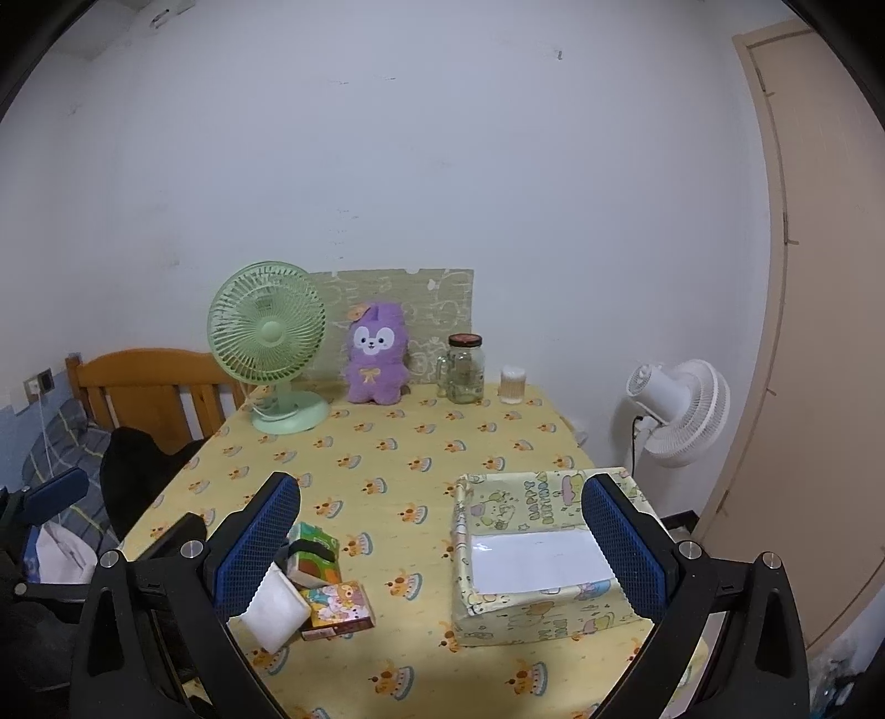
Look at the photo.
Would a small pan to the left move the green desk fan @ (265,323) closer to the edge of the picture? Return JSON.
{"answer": "no"}
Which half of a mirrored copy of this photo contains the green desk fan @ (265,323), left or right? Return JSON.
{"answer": "right"}
